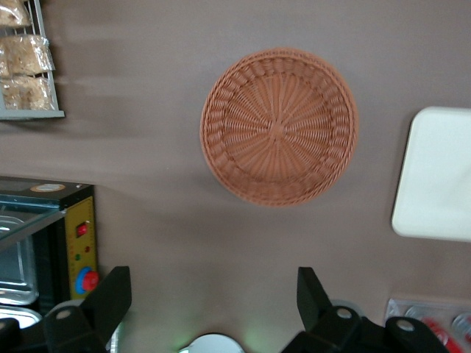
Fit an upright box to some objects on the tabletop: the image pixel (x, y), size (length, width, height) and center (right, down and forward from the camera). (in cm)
1. round wicker basket: [279, 126]; [28.5, 28.2, 5.7]; [8.1, -9.0, 56.2] cm

